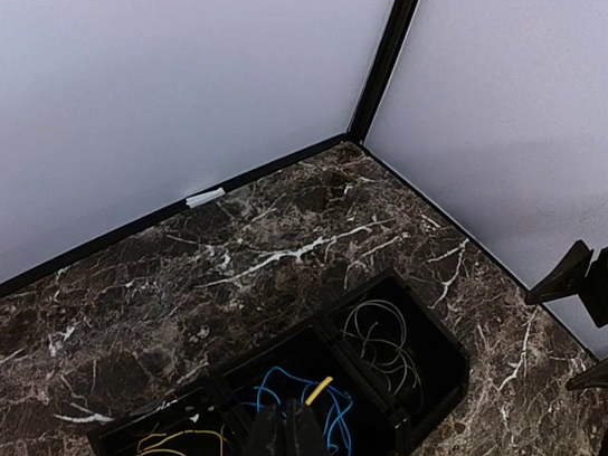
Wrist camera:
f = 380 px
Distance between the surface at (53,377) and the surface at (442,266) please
Approx. 54.9 cm
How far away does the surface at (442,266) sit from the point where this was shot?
Approx. 57.2 cm
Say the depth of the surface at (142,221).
Approx. 51.5 cm
